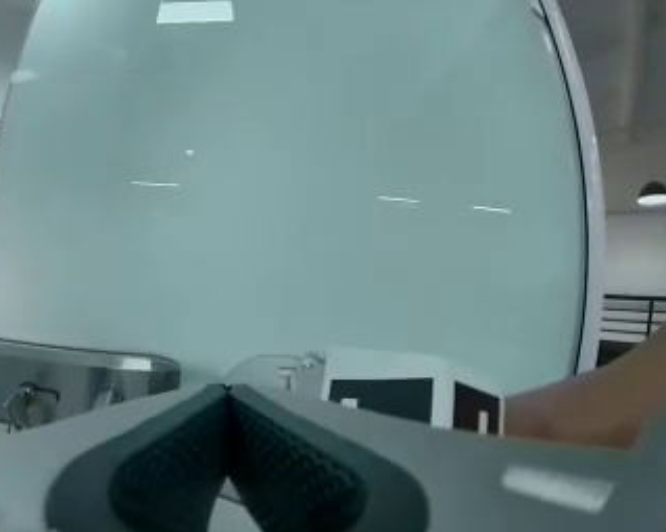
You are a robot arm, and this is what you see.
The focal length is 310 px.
I'm trying to tell which is farther from the camera, pixel (205,397) or pixel (149,462). -> Pixel (205,397)
Can you estimate how far pixel (24,5) is from pixel (205,397)? Report lengths in metres. No need to be exact. -> 3.66 m
Does pixel (180,482) appear deeper in the image than pixel (243,422)? -> No
If I drew a straight line from pixel (15,7) to pixel (264,489), how long would it be? Report lengths in metres. No need to be exact. -> 3.76 m
what is distance of pixel (15,7) to the camera
Report lengths in metres. No need to be exact. -> 1.25 m
